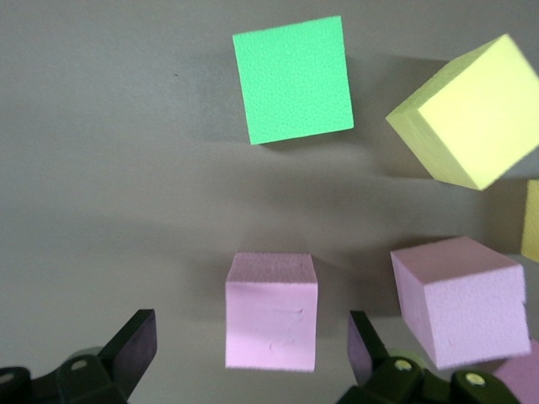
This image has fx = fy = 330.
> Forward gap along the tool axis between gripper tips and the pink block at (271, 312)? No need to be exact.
Approximately 2 in
